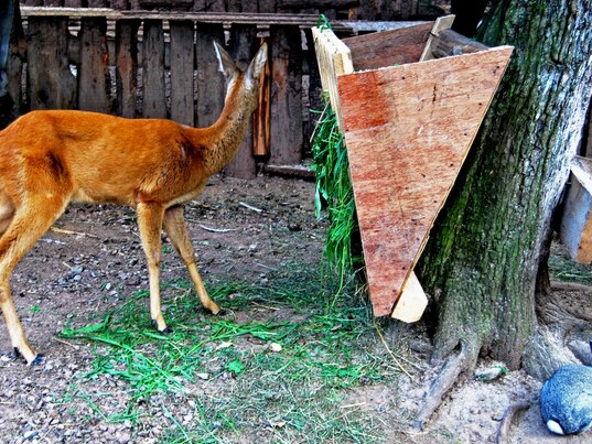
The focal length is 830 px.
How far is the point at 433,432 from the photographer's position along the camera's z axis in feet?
13.7

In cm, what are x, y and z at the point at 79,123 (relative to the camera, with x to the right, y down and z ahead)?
(-137, -62, 527)

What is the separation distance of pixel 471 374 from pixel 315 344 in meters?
0.92

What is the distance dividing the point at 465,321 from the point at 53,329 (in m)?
2.56

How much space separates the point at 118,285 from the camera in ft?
19.9

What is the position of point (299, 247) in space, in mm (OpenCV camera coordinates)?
(28, 211, 6938)

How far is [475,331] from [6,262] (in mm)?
2767

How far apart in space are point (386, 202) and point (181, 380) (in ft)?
4.92

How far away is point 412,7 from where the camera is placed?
865cm

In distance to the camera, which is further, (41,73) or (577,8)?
(41,73)

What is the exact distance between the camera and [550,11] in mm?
4272

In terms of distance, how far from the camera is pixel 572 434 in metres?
4.08

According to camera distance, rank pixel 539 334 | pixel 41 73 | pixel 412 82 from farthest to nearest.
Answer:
1. pixel 41 73
2. pixel 539 334
3. pixel 412 82

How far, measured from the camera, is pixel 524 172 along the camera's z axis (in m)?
4.42

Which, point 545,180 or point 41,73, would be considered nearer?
point 545,180

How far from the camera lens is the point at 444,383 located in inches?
174

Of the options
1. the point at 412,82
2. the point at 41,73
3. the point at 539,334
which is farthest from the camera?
the point at 41,73

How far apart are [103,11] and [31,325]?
390 centimetres

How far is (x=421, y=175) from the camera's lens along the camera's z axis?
411 centimetres

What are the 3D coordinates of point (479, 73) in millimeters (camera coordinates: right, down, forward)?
(870, -707, 3957)

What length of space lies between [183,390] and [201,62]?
15.2 feet

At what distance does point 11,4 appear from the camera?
7.63 m
